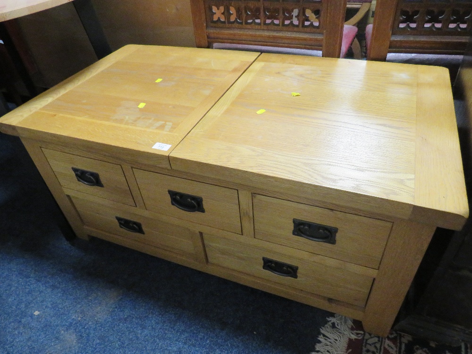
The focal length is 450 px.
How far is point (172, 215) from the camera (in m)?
1.104
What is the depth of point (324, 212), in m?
0.889
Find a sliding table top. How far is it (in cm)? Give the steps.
Position in the image: (337, 136)
Opposite edges: (202, 120), (459, 153)
Span in the image = √((459 - 202)² + (153 - 120)²) = 259 px
Physical span ≈ 53.2 cm
Distance = focal length × physical span / span in the image = 450 × 53.2 / 259 = 92.4 cm
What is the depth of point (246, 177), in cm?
88.0
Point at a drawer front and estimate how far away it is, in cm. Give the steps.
Position in the image: (288, 268)
Opposite edges: (205, 244), (367, 292)
Span in the image = √((367 - 205)² + (292 - 244)²) = 169 px
Physical span ≈ 40.1 cm
Distance = focal length × physical span / span in the image = 450 × 40.1 / 169 = 106.8 cm
